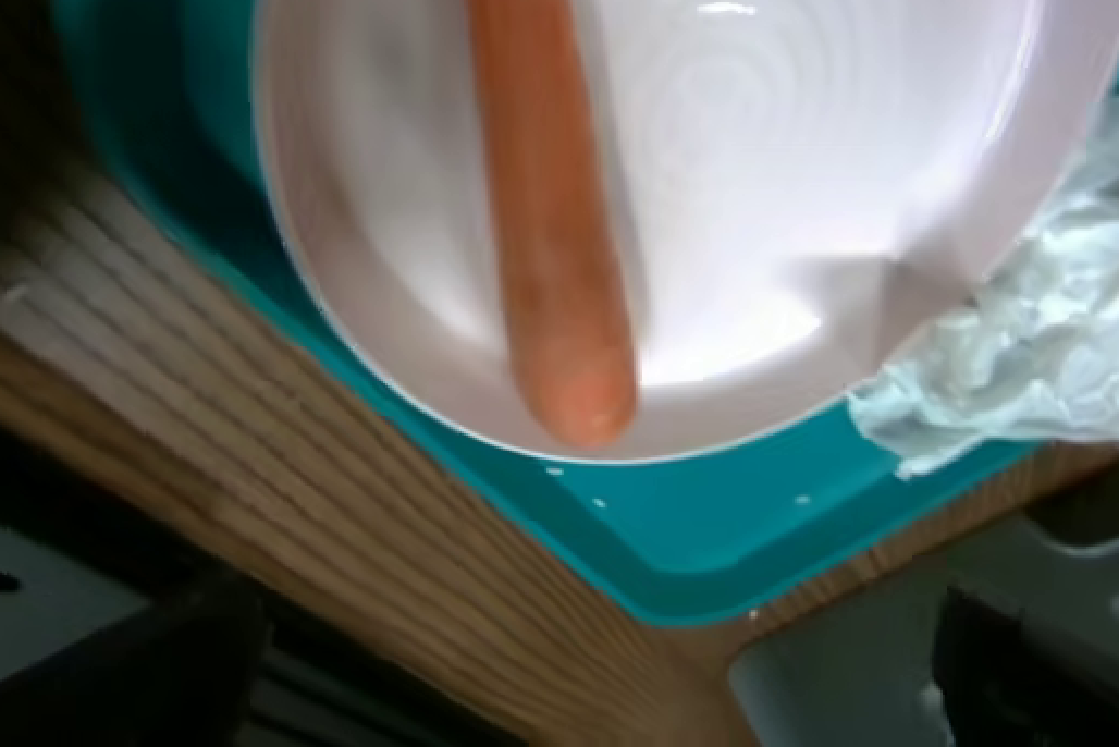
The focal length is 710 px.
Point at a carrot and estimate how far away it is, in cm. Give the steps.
Location: (558, 260)
Edge pixels: (493, 210), (603, 196)
Apparent span = √((603 − 493)² + (210 − 196)²) = 111 px
True span ≈ 2.2 cm
Depth = focal length × true span ÷ apparent span = 710 × 2.2 ÷ 111 = 14.1 cm
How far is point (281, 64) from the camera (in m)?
0.12
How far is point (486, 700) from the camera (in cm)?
31.8
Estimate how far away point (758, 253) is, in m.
0.19
